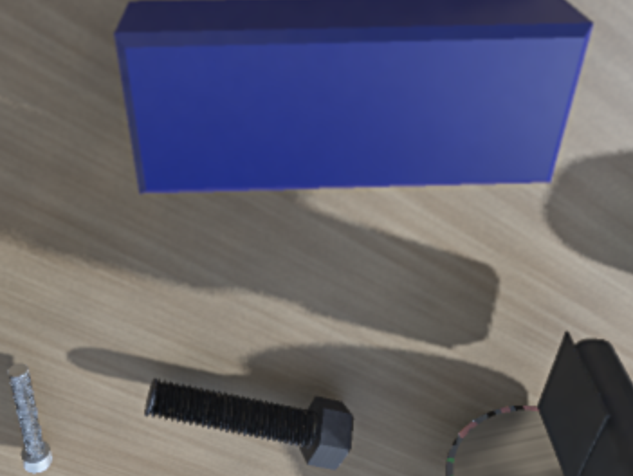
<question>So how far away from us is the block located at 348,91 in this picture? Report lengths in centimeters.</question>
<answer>8.7 centimeters</answer>
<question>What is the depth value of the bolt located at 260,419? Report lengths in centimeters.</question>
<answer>13.7 centimeters</answer>
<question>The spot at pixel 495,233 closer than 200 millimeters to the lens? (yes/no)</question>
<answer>Yes</answer>
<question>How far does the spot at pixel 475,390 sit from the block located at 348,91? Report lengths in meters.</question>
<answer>0.086 meters</answer>
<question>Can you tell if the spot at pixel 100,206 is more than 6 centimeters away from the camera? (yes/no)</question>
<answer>Yes</answer>
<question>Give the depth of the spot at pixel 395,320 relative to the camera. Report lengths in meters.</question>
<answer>0.134 meters</answer>
